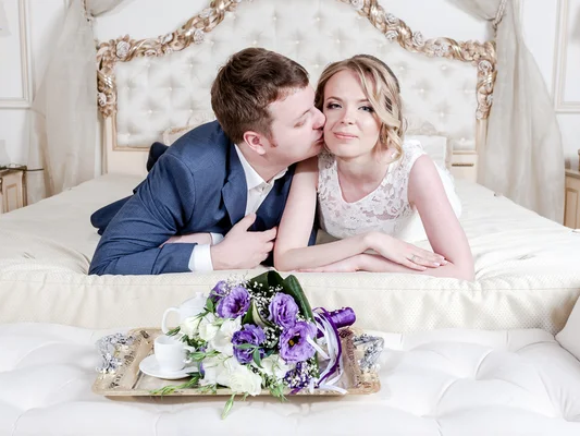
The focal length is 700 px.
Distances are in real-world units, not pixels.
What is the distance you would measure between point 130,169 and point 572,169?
2.83 m

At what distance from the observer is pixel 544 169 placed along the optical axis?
13.5 ft

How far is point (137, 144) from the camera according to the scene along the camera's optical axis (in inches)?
171

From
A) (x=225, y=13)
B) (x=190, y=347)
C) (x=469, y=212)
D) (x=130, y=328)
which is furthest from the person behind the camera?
(x=225, y=13)

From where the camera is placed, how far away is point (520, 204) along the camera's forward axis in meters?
4.12

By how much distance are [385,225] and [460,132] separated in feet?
6.93

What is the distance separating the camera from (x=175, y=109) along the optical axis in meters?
4.30

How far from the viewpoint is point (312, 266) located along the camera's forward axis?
2.09 meters

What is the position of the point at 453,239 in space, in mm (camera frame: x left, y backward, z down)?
(-472, -2024, 61)

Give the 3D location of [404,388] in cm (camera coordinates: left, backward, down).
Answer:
(-22, -136, 33)

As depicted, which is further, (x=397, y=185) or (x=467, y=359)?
(x=397, y=185)

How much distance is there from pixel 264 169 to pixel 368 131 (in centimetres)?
36

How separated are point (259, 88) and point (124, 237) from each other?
0.60 metres

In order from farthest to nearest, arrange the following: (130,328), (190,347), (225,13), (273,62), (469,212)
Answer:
(225,13)
(469,212)
(273,62)
(130,328)
(190,347)

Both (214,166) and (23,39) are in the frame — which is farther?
(23,39)

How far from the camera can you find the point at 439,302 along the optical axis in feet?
5.57

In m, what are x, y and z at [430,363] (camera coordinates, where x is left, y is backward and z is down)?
(-0.30, -1.48, 0.31)

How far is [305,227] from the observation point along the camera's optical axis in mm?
2253

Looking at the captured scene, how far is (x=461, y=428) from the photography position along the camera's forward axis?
1.22 meters

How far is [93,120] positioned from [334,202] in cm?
239

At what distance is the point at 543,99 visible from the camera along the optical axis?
162 inches

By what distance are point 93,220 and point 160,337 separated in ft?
4.34

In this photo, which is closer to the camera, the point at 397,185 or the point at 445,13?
the point at 397,185
